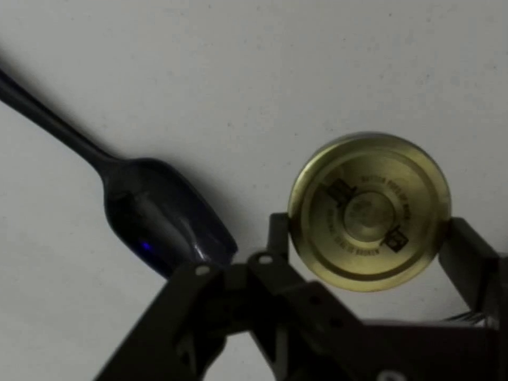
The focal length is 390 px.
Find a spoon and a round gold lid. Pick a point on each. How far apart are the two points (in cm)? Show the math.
Spoon: pixel (163, 220), depth ≈ 21.5 cm
Round gold lid: pixel (368, 212), depth ≈ 15.5 cm
Gap across the image ≈ 10.3 cm
Depth gap = 21.5 − 15.5 = 6.0 cm
Total distance = √(gap across the image² + depth gap²) = √(10.3² + 6.0²) = 11.9 cm
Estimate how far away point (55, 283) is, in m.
0.246
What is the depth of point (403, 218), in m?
0.155
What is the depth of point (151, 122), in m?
0.218
